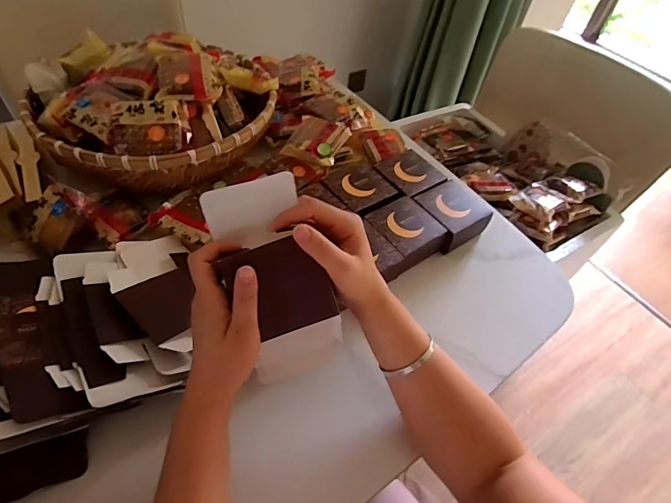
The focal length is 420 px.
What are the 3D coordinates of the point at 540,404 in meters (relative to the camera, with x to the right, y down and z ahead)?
(0.615, 0.462, 1.267)

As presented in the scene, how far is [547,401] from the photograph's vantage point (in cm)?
127.2

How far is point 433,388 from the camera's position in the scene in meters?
0.407

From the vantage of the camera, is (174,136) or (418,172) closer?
(174,136)

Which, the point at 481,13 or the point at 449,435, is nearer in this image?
the point at 449,435

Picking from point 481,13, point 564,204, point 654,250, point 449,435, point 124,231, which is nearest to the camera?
point 449,435

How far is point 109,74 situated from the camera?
60.4 cm

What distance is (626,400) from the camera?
1.273m

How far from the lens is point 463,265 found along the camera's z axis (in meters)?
0.612

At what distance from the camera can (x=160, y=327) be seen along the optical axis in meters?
0.440

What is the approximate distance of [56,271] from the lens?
45.5cm

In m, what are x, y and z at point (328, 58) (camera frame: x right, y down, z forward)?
(-0.030, -0.717, 1.583)

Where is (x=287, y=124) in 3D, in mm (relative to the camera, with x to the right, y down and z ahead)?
(-83, -215, 715)

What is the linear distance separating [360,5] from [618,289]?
1355 millimetres

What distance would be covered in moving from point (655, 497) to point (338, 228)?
1.313m

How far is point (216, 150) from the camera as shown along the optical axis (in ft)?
1.832

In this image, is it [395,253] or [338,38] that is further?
[338,38]

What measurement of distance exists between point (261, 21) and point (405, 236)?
48.33 inches

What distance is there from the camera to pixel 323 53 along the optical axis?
1573 mm

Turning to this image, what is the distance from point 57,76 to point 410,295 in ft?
1.978

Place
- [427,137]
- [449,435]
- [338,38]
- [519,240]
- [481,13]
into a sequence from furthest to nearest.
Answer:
[338,38] > [481,13] > [427,137] > [519,240] > [449,435]

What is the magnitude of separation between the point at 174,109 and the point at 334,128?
24.5 cm

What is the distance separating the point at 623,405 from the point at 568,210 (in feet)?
2.671
